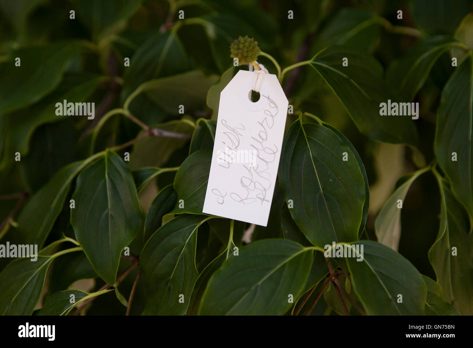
**Question:** I'm about to grab the green seed pod. How wide is it in millimetres? Tell me briefly.
**Answer:** About 16 mm.

**Question:** Roughly how long would you say the white paper tag is in millimetres? Tell me briefly.
**Answer:** About 81 mm.

**Question:** Edge to edge, how wide is the white paper tag in millimetres? Tell me briefly.
**Answer:** Maybe 37 mm.

**Question:** How far apart are the green seed pod at pixel (244,50) and the green leaf at pixel (105,213) in real space, point to point in millimetres? Tell me briefly.
**Answer:** Estimated: 127 mm.

